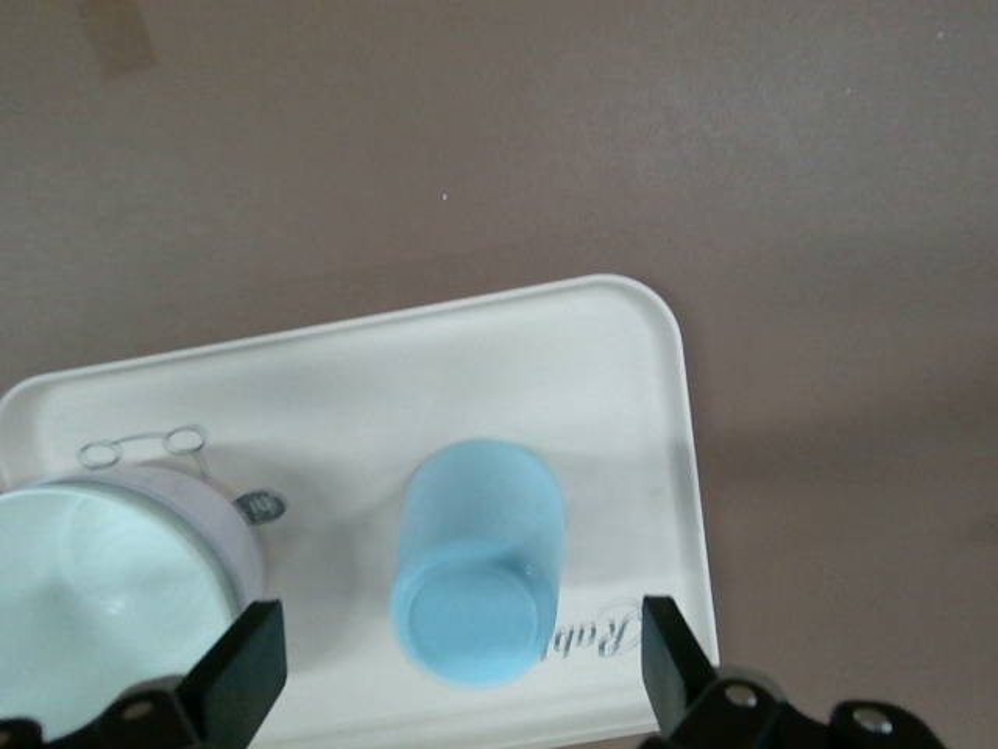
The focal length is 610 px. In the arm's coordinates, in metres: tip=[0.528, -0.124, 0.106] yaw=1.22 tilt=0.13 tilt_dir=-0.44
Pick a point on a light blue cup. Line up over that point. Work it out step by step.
Light blue cup: pixel (476, 560)
Spot straight below the gripper: (472, 553)
Offset right in the picture ≈ 0.001 m
Offset up in the picture ≈ -0.002 m
Picture right, in the arm's axes = (cos(yaw), sin(yaw)) = (cos(1.22), sin(1.22)) = (0.344, 0.939)
Picture up, in the arm's axes = (-sin(yaw), cos(yaw)) = (-0.939, 0.344)
Move = offset right × picture right + offset up × picture up = 0.001 × (0.344, 0.939) + (-0.002) × (-0.939, 0.344) = (0.002, 0.000) m
Target = tip + move = (0.528, -0.124) + (0.002, 0.000) = (0.530, -0.124) m
Distance to move = √(0.002² + 0.000²) = 0.002 m
Lined up before the move (within 0.02 m)? 0.002 < 0.02, so yes
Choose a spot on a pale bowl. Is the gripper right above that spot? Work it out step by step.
Pale bowl: pixel (109, 585)
Spot straight below the gripper: (472, 553)
Offset right in the picture ≈ -0.170 m
Offset up in the picture ≈ -0.050 m
Picture right, in the arm's axes = (cos(yaw), sin(yaw)) = (cos(1.22), sin(1.22)) = (0.344, 0.939)
Picture up, in the arm's axes = (-sin(yaw), cos(yaw)) = (-0.939, 0.344)
Move = offset right × picture right + offset up × picture up = -0.170 × (0.344, 0.939) + (-0.050) × (-0.939, 0.344) = (-0.012, -0.177) m
Target = tip + move = (0.528, -0.124) + (-0.012, -0.177) = (0.516, -0.301) m
Distance to move = √((-0.012)² + (-0.177)²) = 0.177 m
Lined up (within 0.02 m)? 0.177 ≥ 0.02, so no
